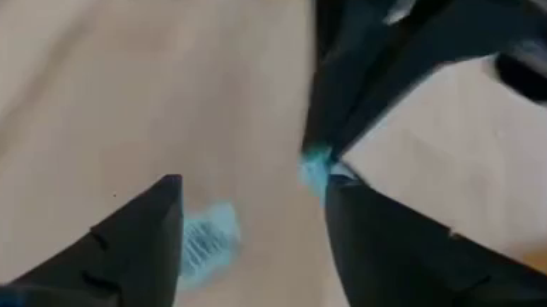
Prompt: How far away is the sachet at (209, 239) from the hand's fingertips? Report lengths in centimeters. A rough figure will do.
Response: 14 centimeters

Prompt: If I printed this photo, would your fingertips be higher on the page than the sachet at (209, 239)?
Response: yes

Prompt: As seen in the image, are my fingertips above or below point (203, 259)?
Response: above

